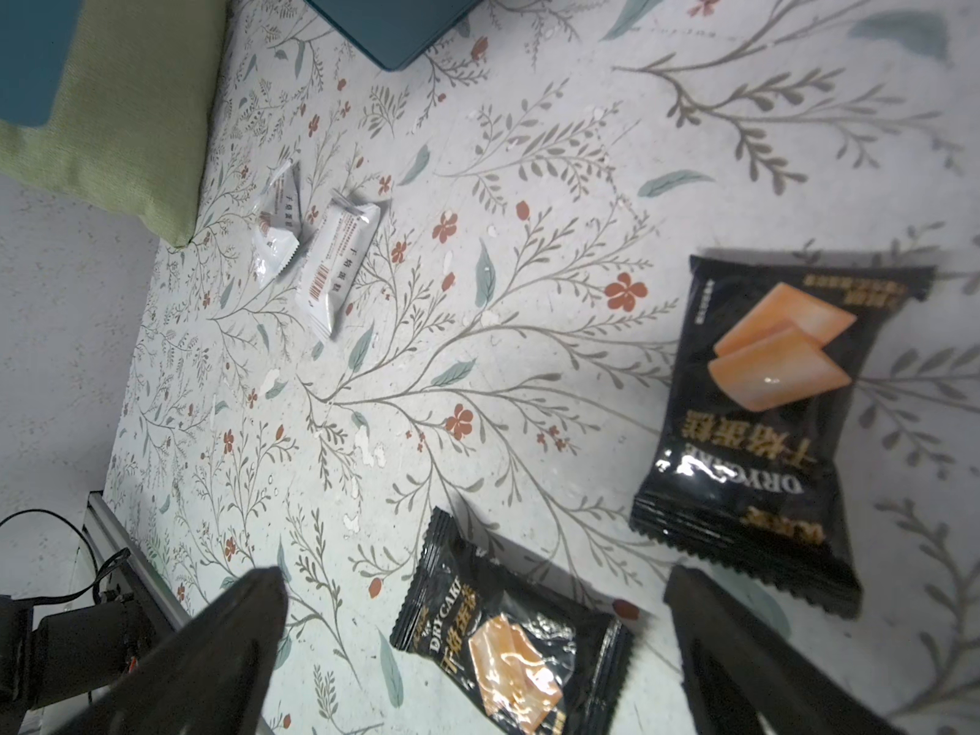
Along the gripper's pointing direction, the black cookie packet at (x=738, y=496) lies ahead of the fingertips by 0.8 inches.
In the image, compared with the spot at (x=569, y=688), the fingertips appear higher.
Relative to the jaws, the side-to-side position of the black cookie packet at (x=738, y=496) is 2.7 inches to the right.
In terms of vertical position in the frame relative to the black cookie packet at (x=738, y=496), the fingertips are further down.
